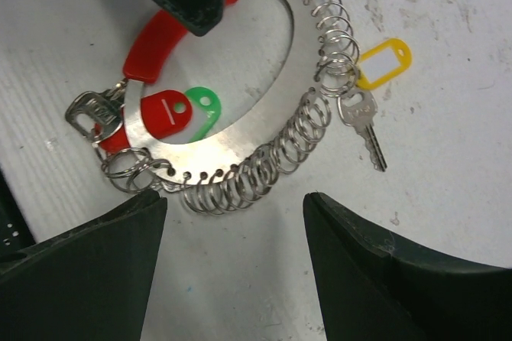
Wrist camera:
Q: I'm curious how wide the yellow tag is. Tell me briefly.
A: From the image, the width of the yellow tag is estimated at 2 cm.
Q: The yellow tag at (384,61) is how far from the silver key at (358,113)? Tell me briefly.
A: distance from the silver key at (358,113) to the yellow tag at (384,61) is roughly 4 cm
